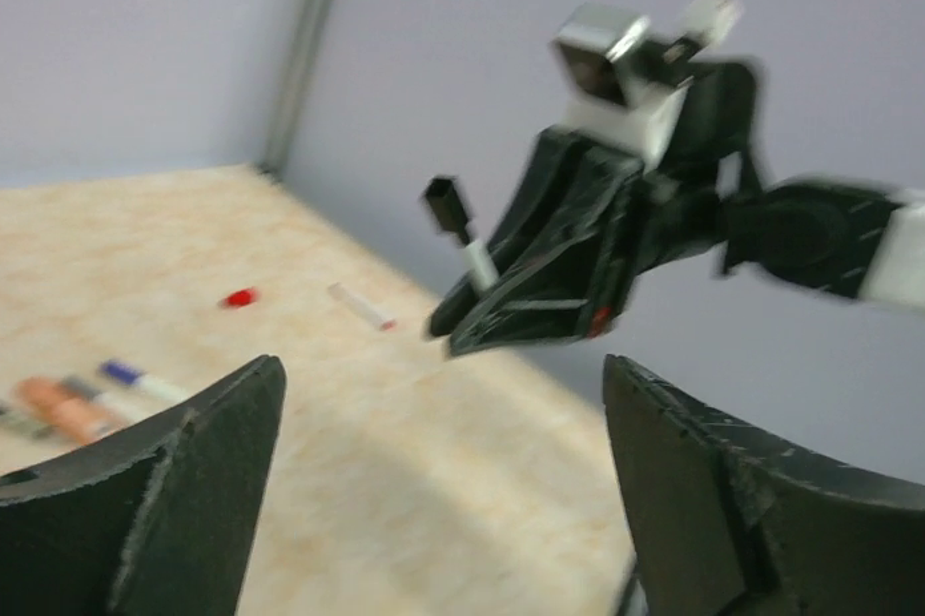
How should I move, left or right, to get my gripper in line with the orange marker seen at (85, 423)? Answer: left
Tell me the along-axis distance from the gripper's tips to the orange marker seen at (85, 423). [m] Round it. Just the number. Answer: 0.11
